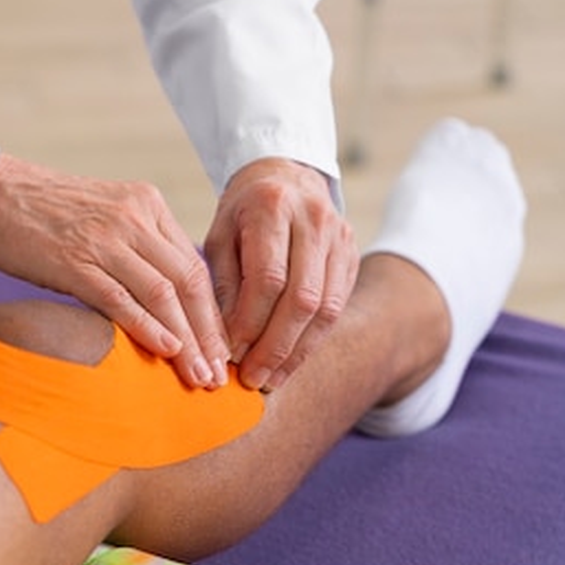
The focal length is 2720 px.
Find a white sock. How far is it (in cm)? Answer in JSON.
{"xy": [453, 251], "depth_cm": 167.5}
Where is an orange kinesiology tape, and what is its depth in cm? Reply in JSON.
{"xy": [75, 412], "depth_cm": 135.5}
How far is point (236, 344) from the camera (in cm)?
146.7
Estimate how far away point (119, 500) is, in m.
1.376
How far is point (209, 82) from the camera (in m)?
1.610
